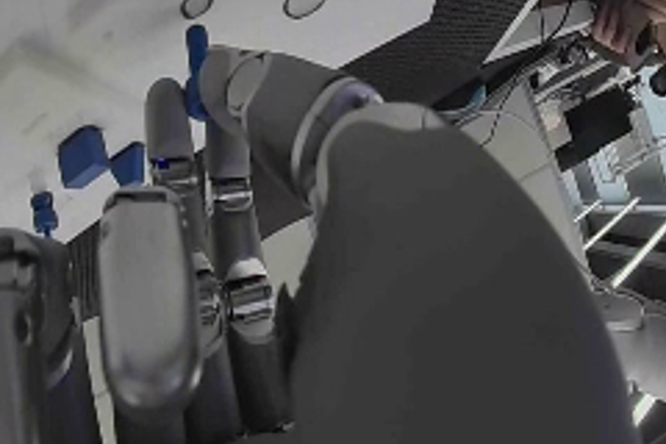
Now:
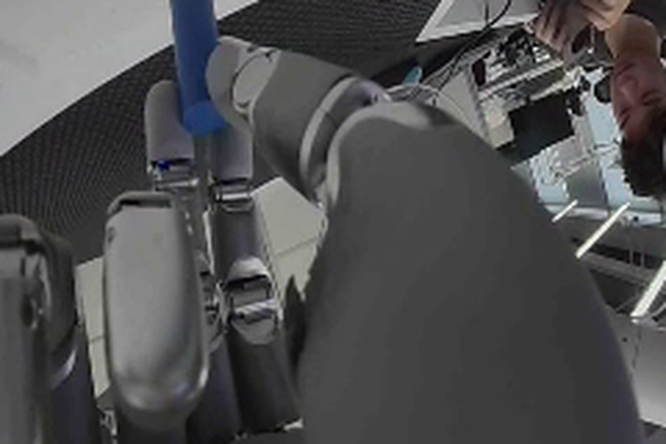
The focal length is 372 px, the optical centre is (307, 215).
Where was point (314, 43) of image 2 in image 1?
[401, 79]
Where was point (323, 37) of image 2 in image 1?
[408, 74]
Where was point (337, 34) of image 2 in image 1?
[420, 70]
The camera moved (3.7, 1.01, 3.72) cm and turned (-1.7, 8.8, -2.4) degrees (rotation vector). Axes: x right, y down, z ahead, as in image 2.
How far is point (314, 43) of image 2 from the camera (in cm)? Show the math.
In image 1: (401, 79)
Lens distortion: too large to triangulate
Depth by eye: about 33.4 cm
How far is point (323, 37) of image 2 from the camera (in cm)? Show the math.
In image 1: (408, 74)
Lens distortion: too large to triangulate
Depth by eye: about 33.0 cm
